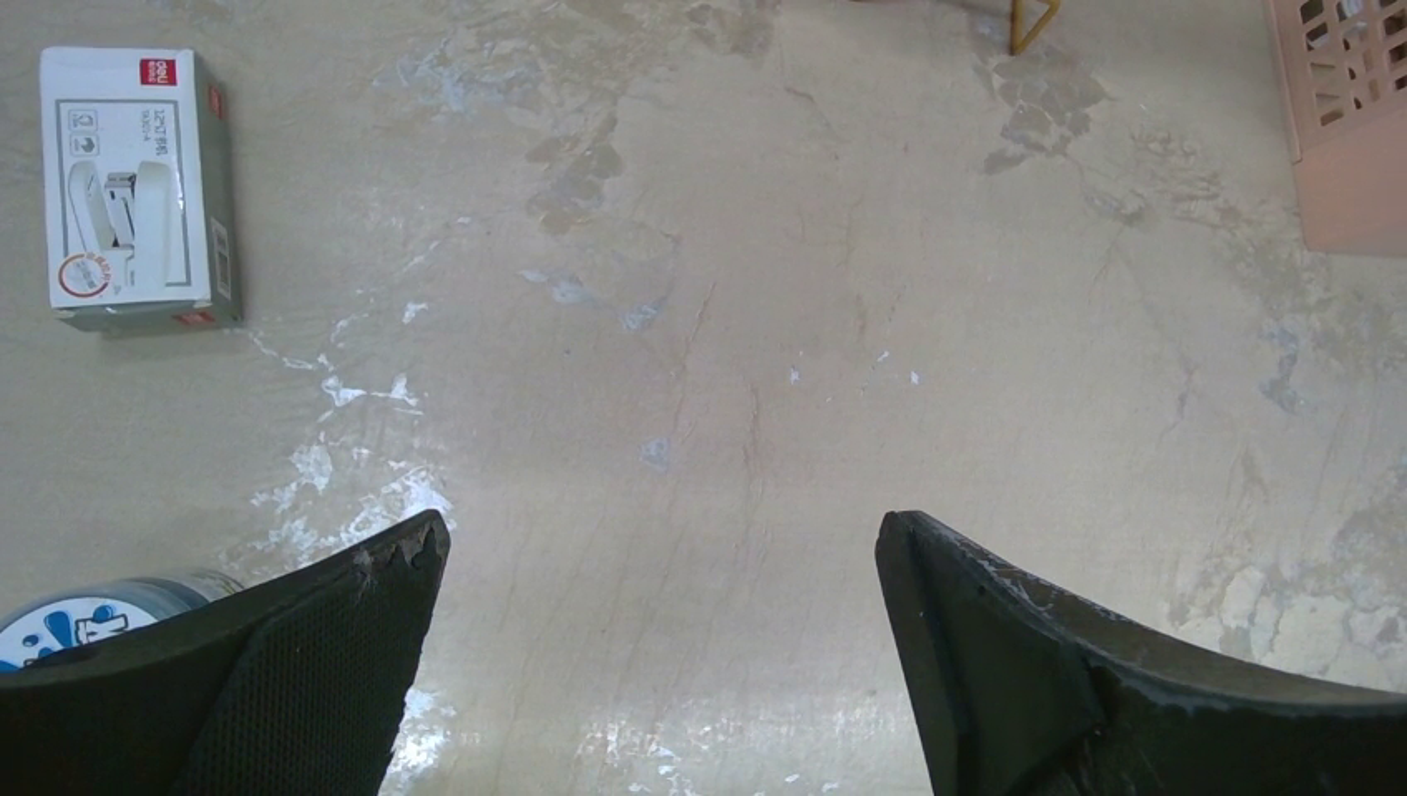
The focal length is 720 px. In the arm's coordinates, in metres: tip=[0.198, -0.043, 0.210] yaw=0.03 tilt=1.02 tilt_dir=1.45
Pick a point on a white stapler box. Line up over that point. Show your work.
White stapler box: at (140, 183)
Where the gripper would land: (593, 527)
Error right in the image: about -0.187 m
Error up in the image: about 0.135 m
Image right, in the arm's axes = (cos(yaw), sin(yaw)) = (cos(0.03), sin(0.03)) = (1.000, 0.030)
Image up, in the arm's axes = (-sin(yaw), cos(yaw)) = (-0.030, 1.000)
Move = error right * image right + error up * image up = -0.187 * (1.000, 0.030) + 0.135 * (-0.030, 1.000) = (-0.191, 0.129) m
Target = tip + move = (0.198, -0.043) + (-0.191, 0.129) = (0.007, 0.086) m
Distance to move = sqrt((-0.191)^2 + 0.129^2) = 0.230 m
Lined up before the move (within 0.02 m)? 0.230 >= 0.02, so no
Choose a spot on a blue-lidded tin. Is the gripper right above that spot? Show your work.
Blue-lidded tin: at (83, 606)
Where the gripper would land: (593, 527)
Error right in the image: about -0.170 m
Error up in the image: about -0.026 m
Image right, in the arm's axes = (cos(yaw), sin(yaw)) = (cos(0.03), sin(0.03)) = (1.000, 0.030)
Image up, in the arm's axes = (-sin(yaw), cos(yaw)) = (-0.030, 1.000)
Move = error right * image right + error up * image up = -0.170 * (1.000, 0.030) + (-0.026) * (-0.030, 1.000) = (-0.169, -0.031) m
Target = tip + move = (0.198, -0.043) + (-0.169, -0.031) = (0.029, -0.074) m
Distance to move = sqrt((-0.169)^2 + (-0.031)^2) = 0.172 m
Lined up (within 0.02 m)? 0.172 >= 0.02, so no
